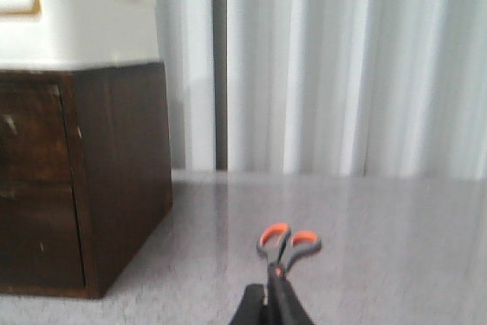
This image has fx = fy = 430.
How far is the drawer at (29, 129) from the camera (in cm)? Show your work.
Real size ~ 8.1 cm
Edges: (29, 86), (29, 180)
Apparent size = 180 - 86 = 94 px
Depth = focal length * real size / apparent size = 430 * 8.1 / 94 = 37.1 cm
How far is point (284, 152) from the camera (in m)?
0.820
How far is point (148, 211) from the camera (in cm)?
54.3
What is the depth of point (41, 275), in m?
0.409
